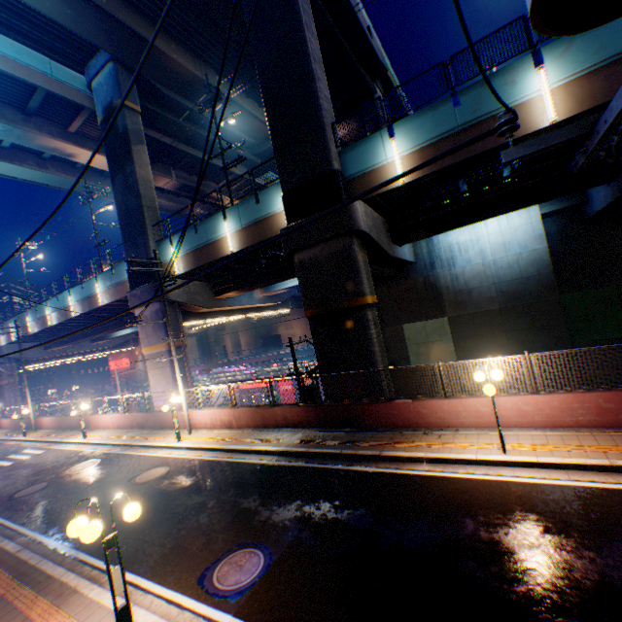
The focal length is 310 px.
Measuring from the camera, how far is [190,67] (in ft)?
74.7

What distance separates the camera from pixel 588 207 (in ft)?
55.3

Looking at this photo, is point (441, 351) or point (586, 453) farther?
point (441, 351)

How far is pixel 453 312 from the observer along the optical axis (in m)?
20.5

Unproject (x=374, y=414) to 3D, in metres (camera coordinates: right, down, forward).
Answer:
(2.43, 3.95, 11.86)

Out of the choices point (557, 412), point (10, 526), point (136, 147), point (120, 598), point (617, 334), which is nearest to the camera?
point (120, 598)

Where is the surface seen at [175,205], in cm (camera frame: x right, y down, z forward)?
(-1787, -1390, 4100)

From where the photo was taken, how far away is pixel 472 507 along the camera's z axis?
6836 mm

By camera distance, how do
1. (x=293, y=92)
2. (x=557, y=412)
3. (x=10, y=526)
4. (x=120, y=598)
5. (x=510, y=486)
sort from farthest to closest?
(x=293, y=92) > (x=10, y=526) > (x=557, y=412) > (x=510, y=486) > (x=120, y=598)

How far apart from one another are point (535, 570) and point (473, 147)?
40.8ft

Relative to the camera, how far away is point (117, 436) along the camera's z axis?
19156 millimetres

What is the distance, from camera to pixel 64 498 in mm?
12023

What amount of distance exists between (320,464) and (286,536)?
338cm

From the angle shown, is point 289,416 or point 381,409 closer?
point 381,409

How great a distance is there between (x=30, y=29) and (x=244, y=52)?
13.3m

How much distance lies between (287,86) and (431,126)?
7103 mm

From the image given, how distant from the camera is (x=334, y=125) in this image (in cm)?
1467

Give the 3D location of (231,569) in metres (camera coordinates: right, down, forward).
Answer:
(-1.66, 5.40, 6.51)

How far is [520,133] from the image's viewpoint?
10844mm

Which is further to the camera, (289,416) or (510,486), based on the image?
(289,416)

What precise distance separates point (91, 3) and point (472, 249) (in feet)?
85.4

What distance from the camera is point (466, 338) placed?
20.2 m

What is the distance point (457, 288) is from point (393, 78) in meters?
25.0
